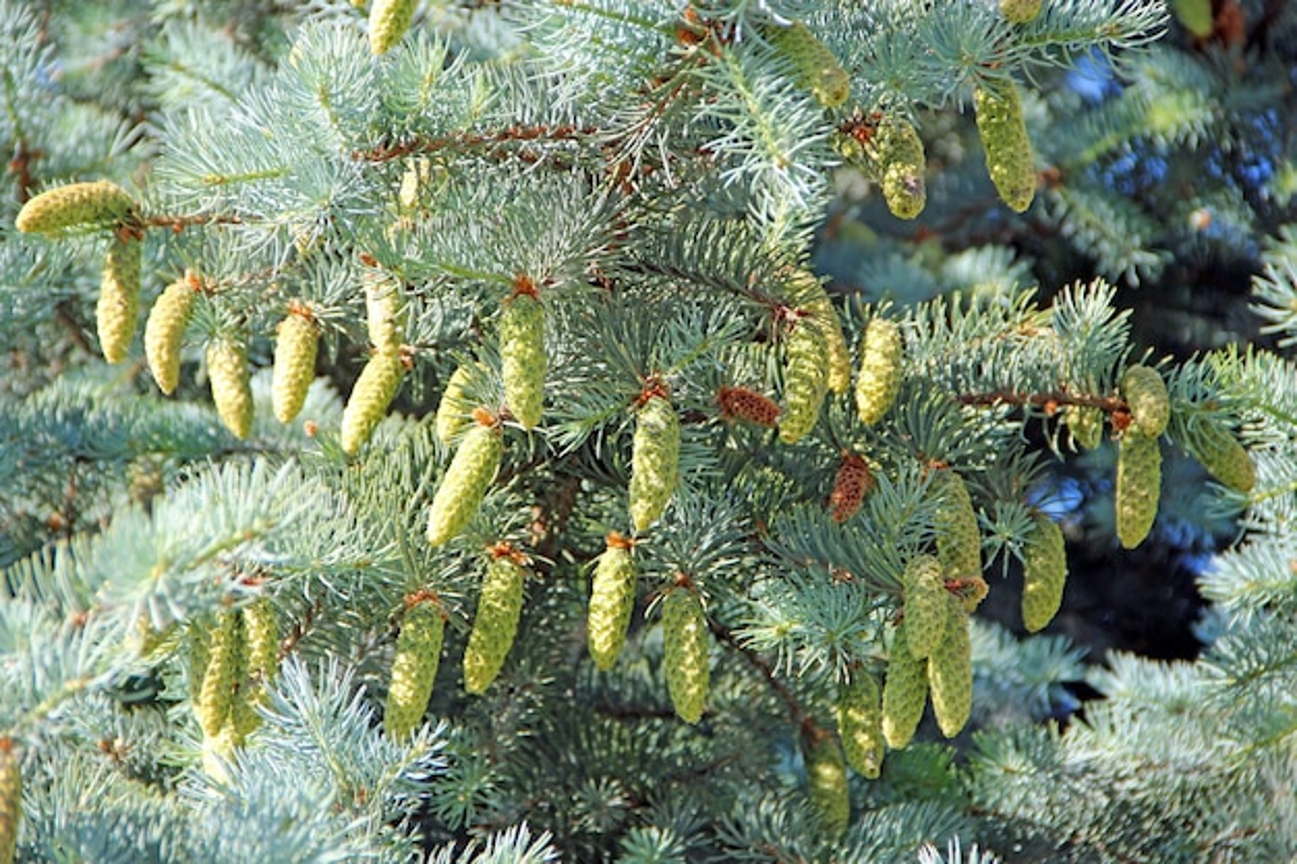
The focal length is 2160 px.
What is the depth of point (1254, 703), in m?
1.487
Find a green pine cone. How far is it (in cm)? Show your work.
Position in the image: (494, 622)
Edges: (475, 693), (510, 558)
Size in pixels = sqrt((510 - 475)**2 + (693 - 558)**2) = 139 px
Real size ~ 7.7 cm
Depth = focal length * real size / size in pixels = 2160 * 7.7 / 139 = 119.7 cm
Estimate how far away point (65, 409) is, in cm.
145.8
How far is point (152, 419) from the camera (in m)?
1.438
